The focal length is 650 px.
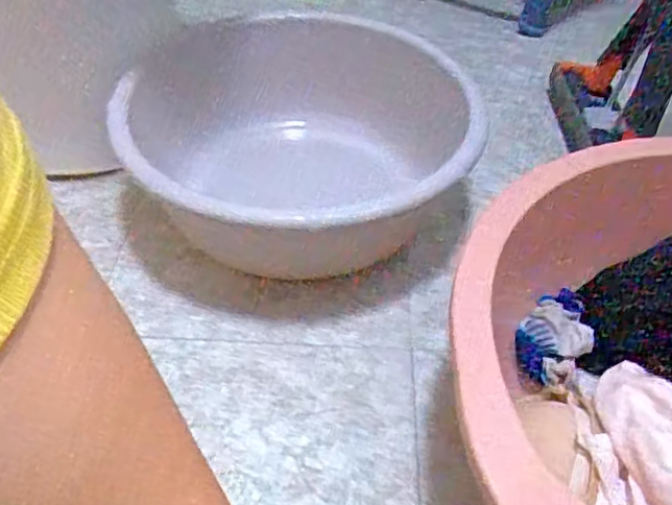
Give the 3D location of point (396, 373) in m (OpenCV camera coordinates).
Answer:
(0.052, 0.105, 0.568)

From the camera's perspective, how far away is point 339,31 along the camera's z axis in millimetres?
730

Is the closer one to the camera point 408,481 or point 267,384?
point 408,481

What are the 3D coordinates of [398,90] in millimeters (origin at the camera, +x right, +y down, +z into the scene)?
(75, -196, 786)

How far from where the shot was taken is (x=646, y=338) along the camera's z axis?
0.54 metres

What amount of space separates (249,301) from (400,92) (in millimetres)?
321

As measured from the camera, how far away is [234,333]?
59.4cm

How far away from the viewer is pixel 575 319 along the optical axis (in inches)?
21.69

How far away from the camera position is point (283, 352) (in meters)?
0.58

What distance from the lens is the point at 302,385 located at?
1.829ft

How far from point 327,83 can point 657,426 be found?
54.1 cm

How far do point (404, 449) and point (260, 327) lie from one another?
0.18 metres

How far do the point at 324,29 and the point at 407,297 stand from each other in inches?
12.85

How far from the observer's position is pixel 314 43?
0.76m

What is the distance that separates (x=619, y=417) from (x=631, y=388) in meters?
0.03

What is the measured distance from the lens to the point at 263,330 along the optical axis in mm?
603

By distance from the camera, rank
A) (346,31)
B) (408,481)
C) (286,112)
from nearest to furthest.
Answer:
(408,481) < (346,31) < (286,112)

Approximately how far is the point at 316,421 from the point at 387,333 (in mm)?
108

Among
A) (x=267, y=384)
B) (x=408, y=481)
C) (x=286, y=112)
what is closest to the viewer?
(x=408, y=481)

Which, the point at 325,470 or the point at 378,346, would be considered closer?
the point at 325,470

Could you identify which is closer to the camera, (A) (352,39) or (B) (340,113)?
(A) (352,39)

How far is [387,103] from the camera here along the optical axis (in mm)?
803

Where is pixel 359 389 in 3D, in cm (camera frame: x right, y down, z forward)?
(2.0, 11.8, 55.8)
